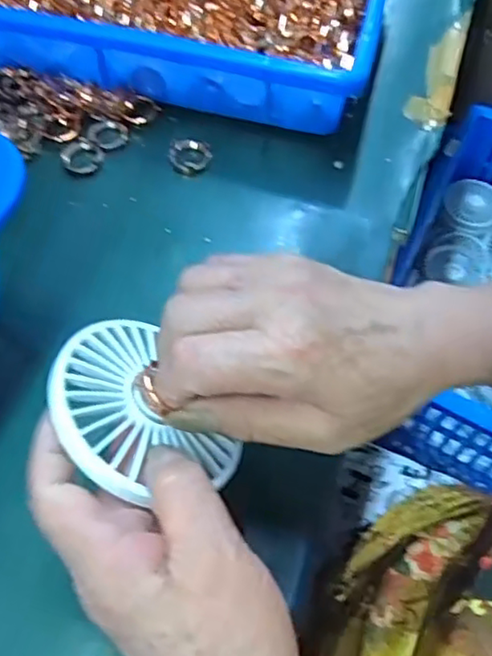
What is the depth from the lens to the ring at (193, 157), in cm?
44.2
